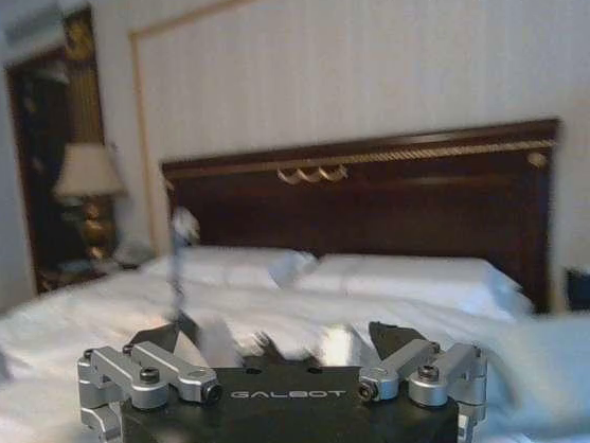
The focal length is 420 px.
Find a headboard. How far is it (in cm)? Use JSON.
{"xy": [457, 192], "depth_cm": 168.0}
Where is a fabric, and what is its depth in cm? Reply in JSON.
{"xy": [468, 285], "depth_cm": 134.1}
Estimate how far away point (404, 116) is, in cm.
178.7
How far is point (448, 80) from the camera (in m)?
1.68
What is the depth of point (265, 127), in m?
2.16
